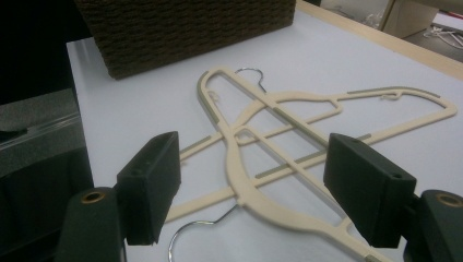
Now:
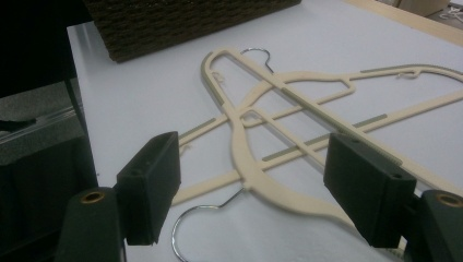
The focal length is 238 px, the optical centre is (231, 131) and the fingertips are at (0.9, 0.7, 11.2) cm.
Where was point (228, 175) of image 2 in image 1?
[223, 191]
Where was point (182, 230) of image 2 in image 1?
[179, 245]
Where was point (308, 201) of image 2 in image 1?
[298, 217]
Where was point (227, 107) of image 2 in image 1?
[222, 125]
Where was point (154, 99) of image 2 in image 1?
[151, 116]
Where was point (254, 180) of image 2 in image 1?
[248, 197]
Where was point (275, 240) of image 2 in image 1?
[267, 255]
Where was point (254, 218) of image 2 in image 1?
[248, 234]
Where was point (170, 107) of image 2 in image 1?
[167, 124]
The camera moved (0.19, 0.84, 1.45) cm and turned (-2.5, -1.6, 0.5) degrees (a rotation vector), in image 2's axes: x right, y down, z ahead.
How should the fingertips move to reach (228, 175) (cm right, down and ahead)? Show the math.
Match in image 1: (223, 191)
Lens distortion: small
With the camera's turn undone = (223, 191) rotated by (2.5, 1.6, -0.5) degrees = (230, 180)
Disparity in y = 180 − 175 = 5 px, too small to triangulate
Depth by eye ≈ 23.1 cm
Right of the camera = (x − centre x) × depth / focal length = (228 − 231) × 23.1 / 238 = -0.3 cm
Down from the camera = (y − centre y) × depth / focal length = (175 − 131) × 23.1 / 238 = 4.3 cm
From the fingertips = (right, down, depth) − fingertips = (-0.3, 4.3, 23.1) − (0.9, 0.7, 11.2) = (-1.2, 3.6, 11.9) cm
Would the fingertips close on that exact spot? no
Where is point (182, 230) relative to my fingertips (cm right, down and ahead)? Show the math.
Match in image 1: (179, 245)
Lens distortion: small
With the camera's turn undone = (179, 245) rotated by (2.5, 1.6, -0.5) degrees = (188, 232)
Disparity in x = 188 − 182 = 6 px, too small to triangulate
Depth by eye ≈ 20.1 cm
Right of the camera = (x − centre x) × depth / focal length = (182 − 231) × 20.1 / 238 = -4.1 cm
Down from the camera = (y − centre y) × depth / focal length = (230 − 131) × 20.1 / 238 = 8.4 cm
From the fingertips = (right, down, depth) − fingertips = (-4.1, 8.4, 20.1) − (0.9, 0.7, 11.2) = (-5.0, 7.7, 8.9) cm
Would the fingertips close on that exact spot? no
